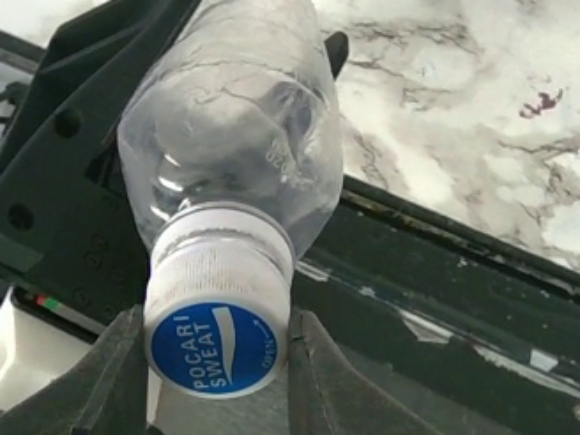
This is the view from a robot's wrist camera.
Need the white cap seen at [221, 260]'s length. Give it in inches.
Answer:
It's about 1.6 inches long.
The white cap seen at [221, 260] — how wide is it in reality, in inches?
Answer:
I'd estimate 1.1 inches.
